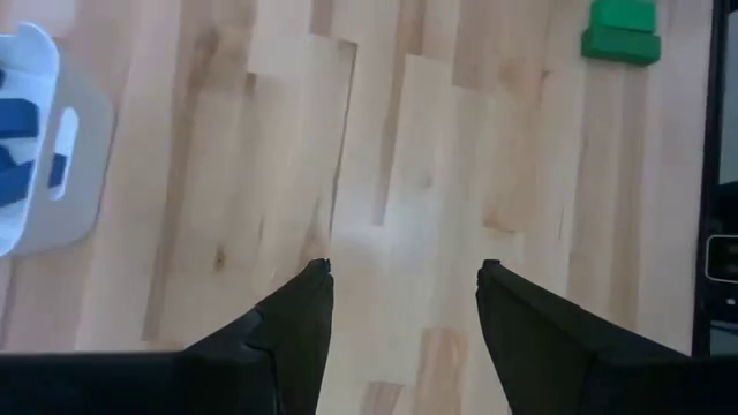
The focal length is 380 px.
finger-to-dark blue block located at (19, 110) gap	0.31 meters
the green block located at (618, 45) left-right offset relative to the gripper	0.22 meters to the right
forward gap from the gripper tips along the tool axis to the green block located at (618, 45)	0.29 meters
